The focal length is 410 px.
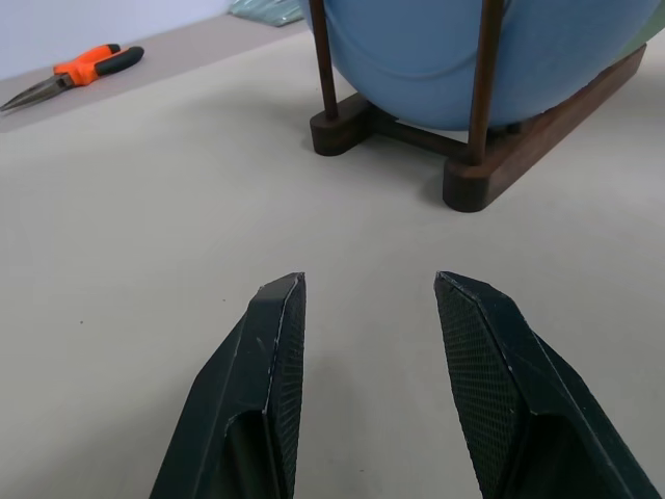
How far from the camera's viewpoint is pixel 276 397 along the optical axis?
0.213 ft

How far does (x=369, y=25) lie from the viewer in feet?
0.618

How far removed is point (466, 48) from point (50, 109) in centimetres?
40.4

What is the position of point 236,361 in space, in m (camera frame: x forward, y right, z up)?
(0.068, -0.016, -0.019)

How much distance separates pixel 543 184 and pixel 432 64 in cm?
8.8

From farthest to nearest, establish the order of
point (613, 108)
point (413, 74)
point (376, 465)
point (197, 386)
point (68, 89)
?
point (68, 89) > point (613, 108) > point (413, 74) > point (376, 465) > point (197, 386)

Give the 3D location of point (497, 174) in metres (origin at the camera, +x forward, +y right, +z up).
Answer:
(0.195, 0.077, 0.036)

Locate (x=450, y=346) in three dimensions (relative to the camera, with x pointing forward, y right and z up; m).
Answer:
(0.094, 0.027, -0.022)

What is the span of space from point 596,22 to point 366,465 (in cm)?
17.0

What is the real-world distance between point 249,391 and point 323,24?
198mm

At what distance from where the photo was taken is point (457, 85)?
18.6 centimetres

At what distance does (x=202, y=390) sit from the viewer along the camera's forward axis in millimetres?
65

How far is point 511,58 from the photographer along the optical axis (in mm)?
163

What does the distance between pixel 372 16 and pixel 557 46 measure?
0.079 metres

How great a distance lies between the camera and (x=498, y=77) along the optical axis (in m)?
0.171

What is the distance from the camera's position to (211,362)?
69 millimetres

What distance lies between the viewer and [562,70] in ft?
0.543

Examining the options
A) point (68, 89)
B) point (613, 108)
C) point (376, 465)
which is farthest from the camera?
point (68, 89)

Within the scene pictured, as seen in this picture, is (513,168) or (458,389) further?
(513,168)

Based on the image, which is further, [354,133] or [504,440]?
[354,133]

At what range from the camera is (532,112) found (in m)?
0.191

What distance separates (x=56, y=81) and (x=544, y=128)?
46.3 centimetres
